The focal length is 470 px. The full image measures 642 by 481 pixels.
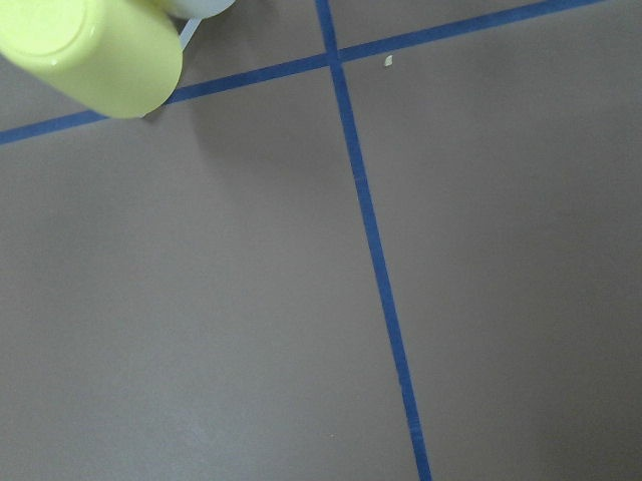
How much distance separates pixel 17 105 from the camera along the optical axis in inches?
14.15

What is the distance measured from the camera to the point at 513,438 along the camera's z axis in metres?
0.366

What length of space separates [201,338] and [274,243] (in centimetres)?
9.7

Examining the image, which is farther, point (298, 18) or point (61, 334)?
point (61, 334)

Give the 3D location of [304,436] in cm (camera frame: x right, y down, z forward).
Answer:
(-1.4, 15.5, 37.5)

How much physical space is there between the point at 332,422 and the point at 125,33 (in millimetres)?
304

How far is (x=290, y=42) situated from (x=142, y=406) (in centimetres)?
30.9

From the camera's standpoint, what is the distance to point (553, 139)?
341mm

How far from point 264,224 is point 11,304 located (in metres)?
0.218

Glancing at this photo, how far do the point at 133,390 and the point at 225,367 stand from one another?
0.078m

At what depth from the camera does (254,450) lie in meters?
0.378

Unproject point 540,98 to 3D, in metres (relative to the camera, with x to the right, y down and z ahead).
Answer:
(0.159, -0.105, 0.338)

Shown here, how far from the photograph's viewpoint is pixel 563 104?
338 millimetres

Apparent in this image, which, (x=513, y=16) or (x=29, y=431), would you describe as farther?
(x=29, y=431)

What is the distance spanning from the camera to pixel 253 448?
14.88 inches

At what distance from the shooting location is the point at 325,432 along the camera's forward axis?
37.3cm

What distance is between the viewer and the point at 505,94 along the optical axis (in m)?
0.339

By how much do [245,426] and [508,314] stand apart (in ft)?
0.739

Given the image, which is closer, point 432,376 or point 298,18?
point 298,18

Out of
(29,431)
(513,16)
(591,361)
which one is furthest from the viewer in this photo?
(29,431)

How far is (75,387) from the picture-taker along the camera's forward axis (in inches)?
15.00

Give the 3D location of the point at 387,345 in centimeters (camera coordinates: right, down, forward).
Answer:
(5.2, 8.0, 36.4)

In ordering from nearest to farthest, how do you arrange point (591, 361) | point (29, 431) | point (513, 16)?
point (513, 16) < point (591, 361) < point (29, 431)
